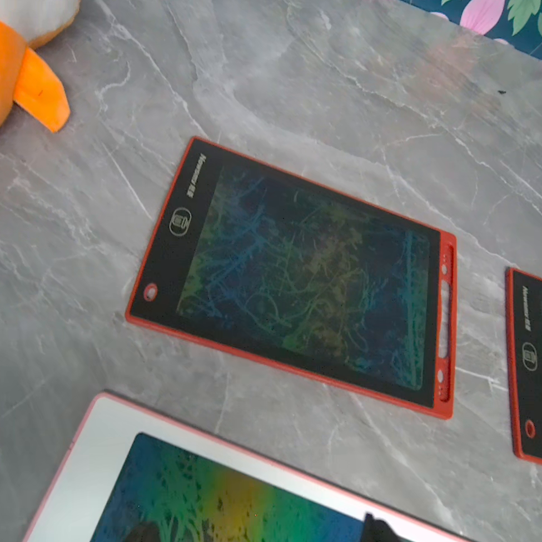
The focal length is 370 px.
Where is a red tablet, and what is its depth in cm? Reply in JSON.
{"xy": [291, 276], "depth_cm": 25.9}
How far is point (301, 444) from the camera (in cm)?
22.6
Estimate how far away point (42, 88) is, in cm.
24.6
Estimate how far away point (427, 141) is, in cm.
34.1
